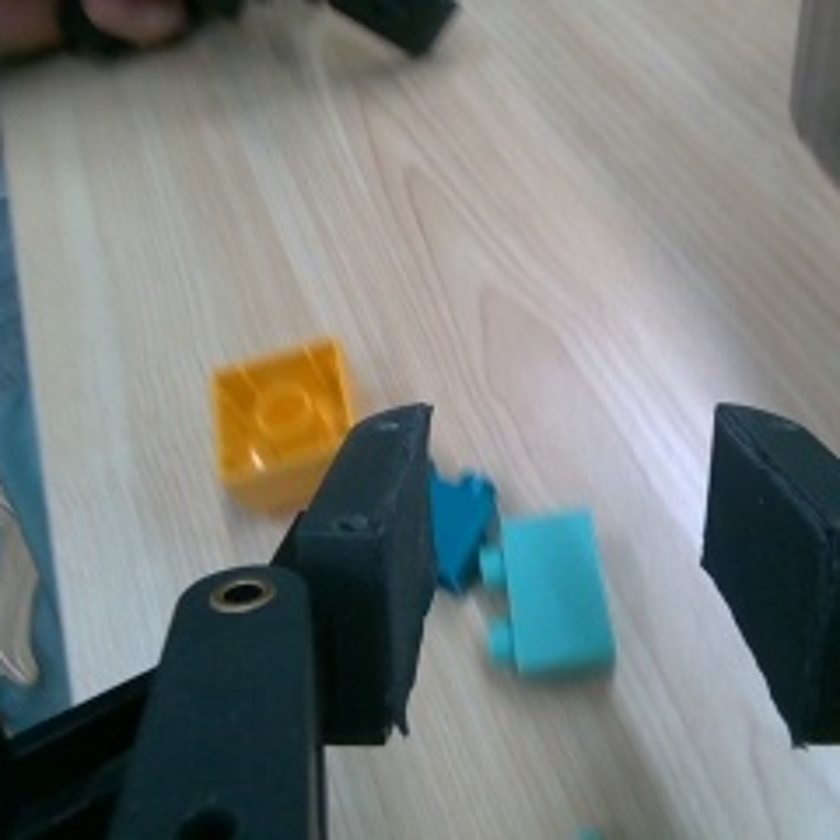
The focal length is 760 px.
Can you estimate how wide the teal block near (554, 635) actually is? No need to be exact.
The real width of the teal block near (554, 635) is roughly 2 cm.
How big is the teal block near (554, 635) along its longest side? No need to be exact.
The object referred to as the teal block near (554, 635) is roughly 3 cm long.
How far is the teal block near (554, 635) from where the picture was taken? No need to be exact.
The range from the camera to the teal block near (554, 635) is 15 cm.
